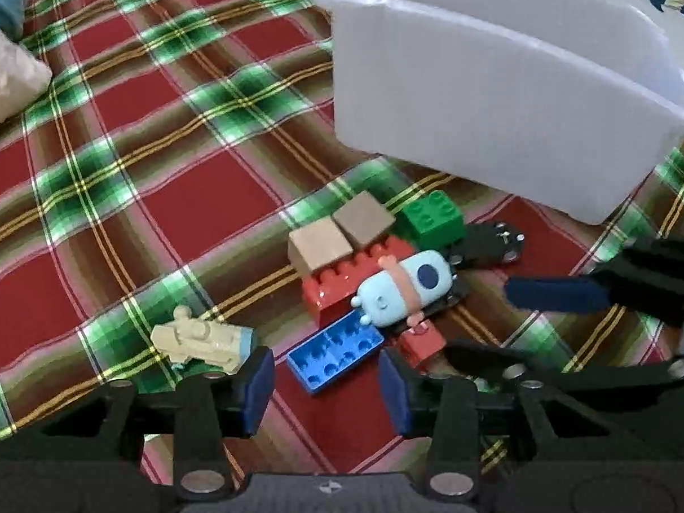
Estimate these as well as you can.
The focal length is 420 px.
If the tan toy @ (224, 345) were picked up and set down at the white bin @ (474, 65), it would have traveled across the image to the right.
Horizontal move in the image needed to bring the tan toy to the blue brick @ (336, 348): right.
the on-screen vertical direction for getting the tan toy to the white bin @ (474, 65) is up
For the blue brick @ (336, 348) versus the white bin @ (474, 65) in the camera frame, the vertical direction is down.
